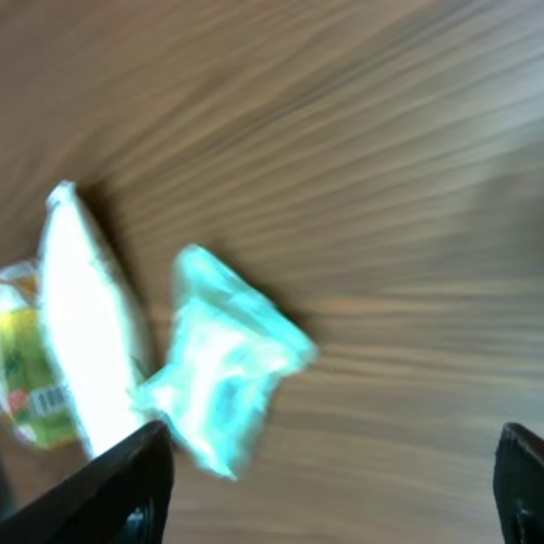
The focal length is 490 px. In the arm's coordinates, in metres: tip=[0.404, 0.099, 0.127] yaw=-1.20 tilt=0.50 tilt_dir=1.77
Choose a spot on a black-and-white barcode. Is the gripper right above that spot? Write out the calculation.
Black-and-white barcode: pixel (49, 399)
Going straight down, the gripper lands at: (487, 255)
Gap right in the image ≈ -0.293 m
Gap up in the image ≈ -0.148 m
Image right, in the arm's axes = (cos(yaw), sin(yaw)) = (cos(-1.20), sin(-1.20)) = (0.362, -0.932)
Image up, in the arm's axes = (-sin(yaw), cos(yaw)) = (0.932, 0.362)
Move = gap right · image right + gap up · image up = -0.293 · (0.362, -0.932) + (-0.148) · (0.932, 0.362) = (-0.244, 0.219) m
Target = tip + move = (0.404, 0.099) + (-0.244, 0.219) = (0.160, 0.318) m
Length of the move = √((-0.244)² + 0.219²) = 0.328 m
Lined up (within 0.02 m)? 0.328 ≥ 0.02, so no
